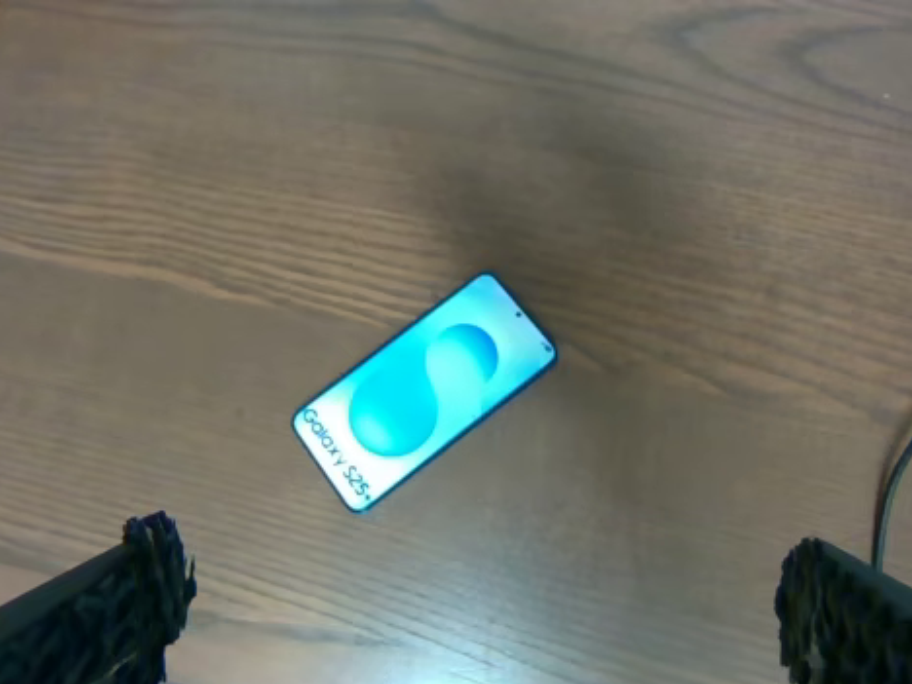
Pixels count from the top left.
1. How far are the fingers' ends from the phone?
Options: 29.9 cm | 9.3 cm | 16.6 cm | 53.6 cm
29.9 cm
